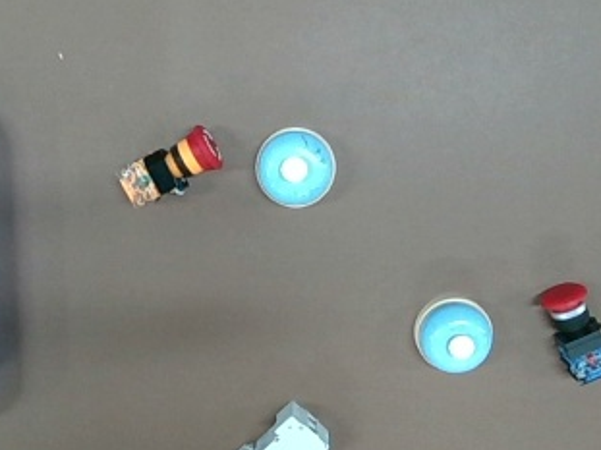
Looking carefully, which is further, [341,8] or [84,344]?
[84,344]

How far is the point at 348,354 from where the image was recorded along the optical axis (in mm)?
631

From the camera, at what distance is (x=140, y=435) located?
645 millimetres

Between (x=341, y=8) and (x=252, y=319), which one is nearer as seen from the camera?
(x=341, y=8)

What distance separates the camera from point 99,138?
0.608 m

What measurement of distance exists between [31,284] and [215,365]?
0.168 metres

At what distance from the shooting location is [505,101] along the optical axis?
0.597 meters

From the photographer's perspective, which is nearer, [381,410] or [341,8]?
[341,8]

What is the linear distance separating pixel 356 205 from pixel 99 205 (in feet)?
0.690

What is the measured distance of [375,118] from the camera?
601 millimetres

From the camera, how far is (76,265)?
0.623 metres

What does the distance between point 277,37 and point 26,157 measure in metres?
0.225

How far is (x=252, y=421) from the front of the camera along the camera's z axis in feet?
2.103

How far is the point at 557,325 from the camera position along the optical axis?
24.10 inches

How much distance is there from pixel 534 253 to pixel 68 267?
386 mm

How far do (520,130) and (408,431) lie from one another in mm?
271

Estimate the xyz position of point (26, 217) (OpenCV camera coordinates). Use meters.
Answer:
(-0.226, -0.006, 0.618)

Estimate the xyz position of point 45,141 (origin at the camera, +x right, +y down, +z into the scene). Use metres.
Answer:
(-0.206, -0.067, 0.609)

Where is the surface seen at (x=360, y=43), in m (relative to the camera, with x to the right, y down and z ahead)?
(0.047, -0.143, 0.593)

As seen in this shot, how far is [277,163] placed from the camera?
22.63 inches

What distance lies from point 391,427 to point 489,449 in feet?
0.290
